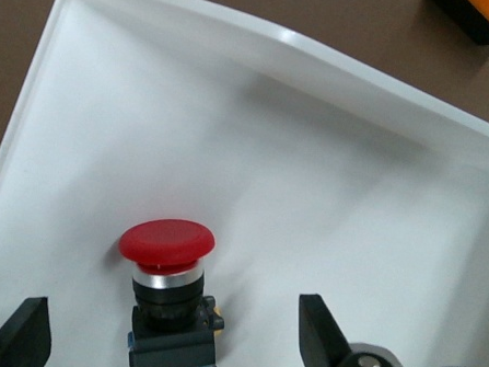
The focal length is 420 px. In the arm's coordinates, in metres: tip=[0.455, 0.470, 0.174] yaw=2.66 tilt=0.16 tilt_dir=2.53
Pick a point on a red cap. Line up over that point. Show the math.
Red cap: pixel (163, 245)
Spot straight below the gripper: (171, 293)
Offset right in the image ≈ -0.002 m
Offset up in the image ≈ 0.019 m
Image right, in the arm's axes = (cos(yaw), sin(yaw)) = (cos(2.66), sin(2.66)) = (-0.886, 0.463)
Image up, in the arm's axes = (-sin(yaw), cos(yaw)) = (-0.463, -0.886)
Move = offset right * image right + offset up * image up = -0.002 * (-0.886, 0.463) + 0.019 * (-0.463, -0.886) = (-0.007, -0.018) m
New position = tip + move = (0.455, 0.470) + (-0.007, -0.018) = (0.448, 0.452) m
Distance to move = sqrt((-0.007)^2 + (-0.018)^2) = 0.019 m
Already lined up (within 0.02 m)? 0.019 < 0.02, so yes
